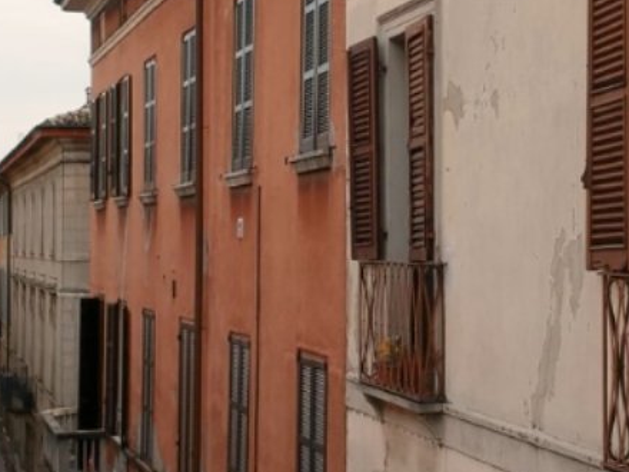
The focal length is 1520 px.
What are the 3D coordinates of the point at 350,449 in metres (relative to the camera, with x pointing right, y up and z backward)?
(0.23, -1.36, -9.75)

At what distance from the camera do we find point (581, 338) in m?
6.32

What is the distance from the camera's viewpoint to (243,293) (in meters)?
13.5

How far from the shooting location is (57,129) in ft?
101

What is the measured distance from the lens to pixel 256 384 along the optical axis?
12.9m

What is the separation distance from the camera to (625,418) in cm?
564

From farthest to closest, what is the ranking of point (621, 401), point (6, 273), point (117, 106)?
1. point (6, 273)
2. point (117, 106)
3. point (621, 401)

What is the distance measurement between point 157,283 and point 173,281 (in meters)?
1.11

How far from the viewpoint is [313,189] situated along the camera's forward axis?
1110cm

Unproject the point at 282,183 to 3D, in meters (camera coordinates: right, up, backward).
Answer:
(-0.25, 0.41, -12.06)

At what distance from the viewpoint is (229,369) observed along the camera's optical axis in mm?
14037

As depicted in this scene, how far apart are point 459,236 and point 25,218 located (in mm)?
32546

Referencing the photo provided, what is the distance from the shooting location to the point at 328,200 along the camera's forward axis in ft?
35.1

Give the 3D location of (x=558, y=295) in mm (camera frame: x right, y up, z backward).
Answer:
(1051, -256, -6544)

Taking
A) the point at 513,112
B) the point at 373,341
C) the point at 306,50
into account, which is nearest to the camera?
the point at 513,112

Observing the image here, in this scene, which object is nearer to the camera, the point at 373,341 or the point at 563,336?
the point at 563,336

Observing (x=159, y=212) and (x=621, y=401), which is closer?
(x=621, y=401)

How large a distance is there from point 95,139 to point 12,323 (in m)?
21.8

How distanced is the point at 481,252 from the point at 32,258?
102ft

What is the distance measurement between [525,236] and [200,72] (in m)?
8.54

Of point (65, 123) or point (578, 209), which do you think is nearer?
point (578, 209)

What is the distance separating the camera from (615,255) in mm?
5701

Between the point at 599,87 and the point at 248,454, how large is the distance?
311 inches
